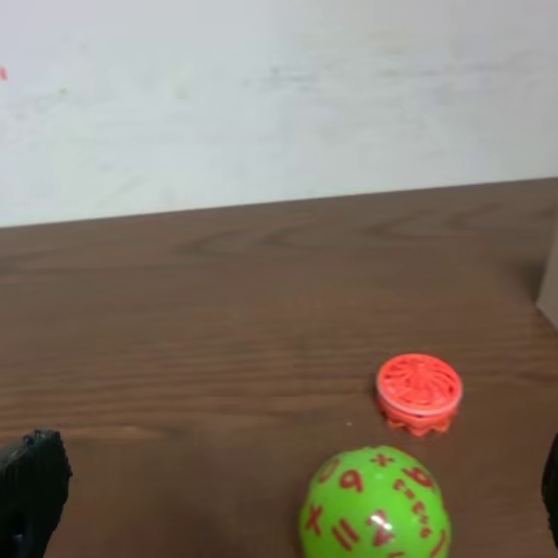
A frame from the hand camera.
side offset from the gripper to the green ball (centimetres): right 3
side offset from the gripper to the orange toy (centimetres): right 8
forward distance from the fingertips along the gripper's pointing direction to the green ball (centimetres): 7
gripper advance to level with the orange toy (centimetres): 18
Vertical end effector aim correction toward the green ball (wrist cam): down
